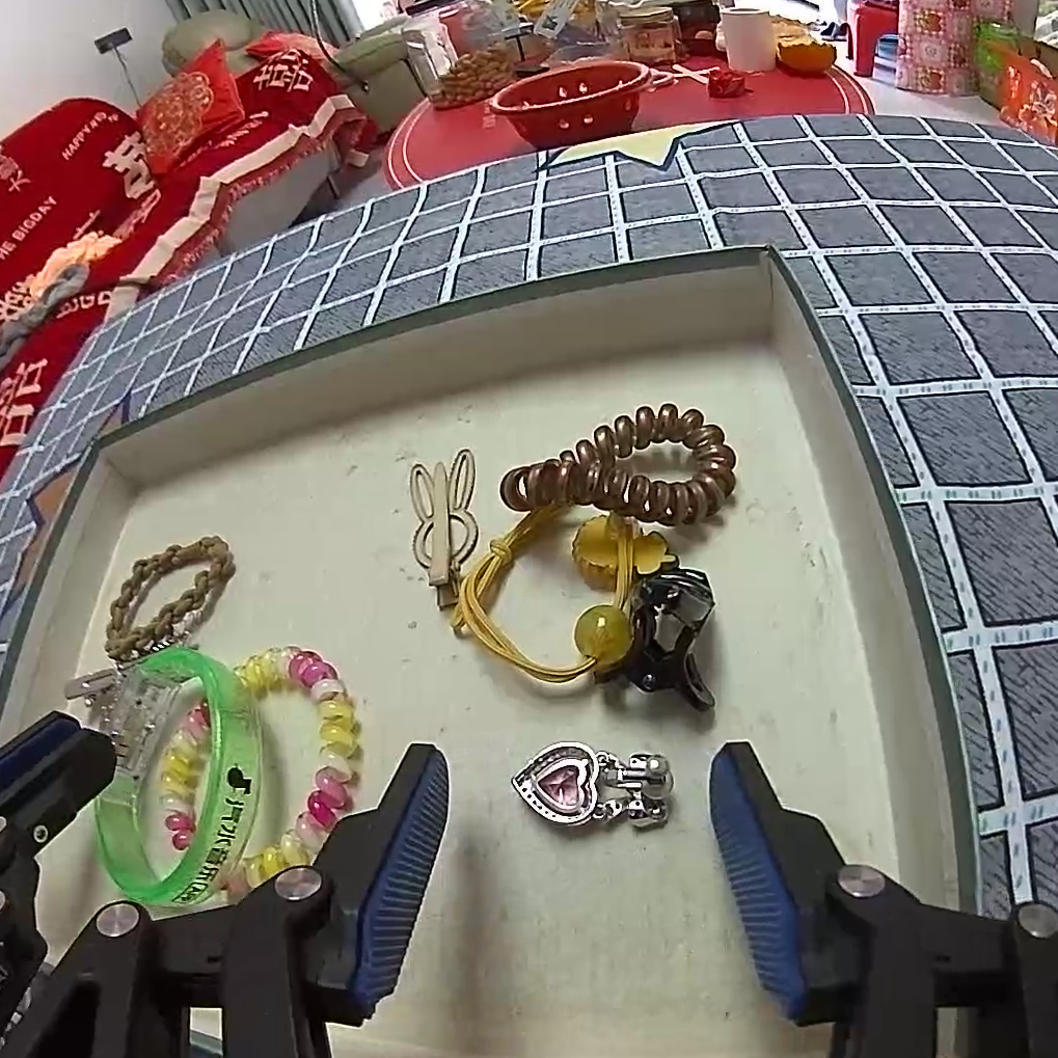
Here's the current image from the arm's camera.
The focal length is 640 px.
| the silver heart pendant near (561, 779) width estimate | 1.8 centimeters |
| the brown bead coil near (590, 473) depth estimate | 15.8 centimeters |
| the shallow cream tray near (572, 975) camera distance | 11.9 centimeters |
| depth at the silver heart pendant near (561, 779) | 13.6 centimeters |
